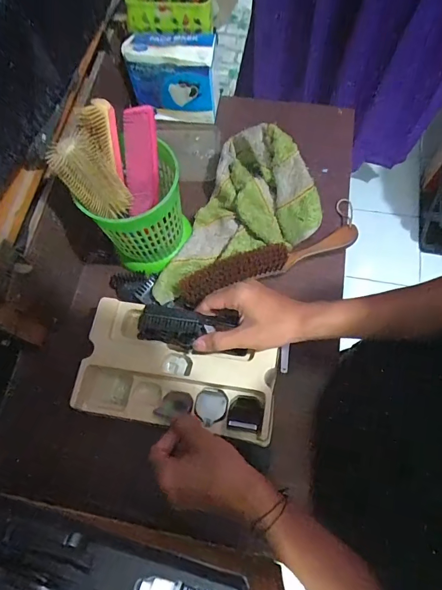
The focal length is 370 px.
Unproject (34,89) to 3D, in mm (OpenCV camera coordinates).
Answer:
(-177, -195, 353)

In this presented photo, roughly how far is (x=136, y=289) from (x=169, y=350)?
116 mm

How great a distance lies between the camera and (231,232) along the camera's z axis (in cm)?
54.1

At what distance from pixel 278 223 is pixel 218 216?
86 millimetres

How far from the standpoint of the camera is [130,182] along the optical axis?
0.456 meters

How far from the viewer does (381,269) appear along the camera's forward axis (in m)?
1.613

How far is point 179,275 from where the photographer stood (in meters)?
0.516

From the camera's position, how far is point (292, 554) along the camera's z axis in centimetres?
28.8

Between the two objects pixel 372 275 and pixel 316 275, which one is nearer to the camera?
pixel 316 275

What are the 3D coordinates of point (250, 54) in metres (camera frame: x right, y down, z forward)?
(0.083, -0.669, 1.040)

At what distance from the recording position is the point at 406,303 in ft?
1.177

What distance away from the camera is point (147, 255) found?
49.7cm

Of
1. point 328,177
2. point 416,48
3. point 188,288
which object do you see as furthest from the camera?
point 416,48

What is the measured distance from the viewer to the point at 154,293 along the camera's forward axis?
19.99 inches

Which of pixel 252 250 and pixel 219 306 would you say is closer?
pixel 219 306

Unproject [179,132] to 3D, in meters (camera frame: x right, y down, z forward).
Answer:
(-0.069, -0.270, 0.620)

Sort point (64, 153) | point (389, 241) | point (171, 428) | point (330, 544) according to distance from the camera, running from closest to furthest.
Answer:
point (330, 544) < point (64, 153) < point (171, 428) < point (389, 241)

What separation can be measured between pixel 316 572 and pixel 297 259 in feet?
1.172

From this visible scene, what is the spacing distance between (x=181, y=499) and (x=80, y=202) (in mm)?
314

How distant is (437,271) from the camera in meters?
1.485

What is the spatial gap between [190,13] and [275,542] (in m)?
0.700

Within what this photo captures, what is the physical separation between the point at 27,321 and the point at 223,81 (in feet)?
1.640

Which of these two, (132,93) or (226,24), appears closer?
(132,93)
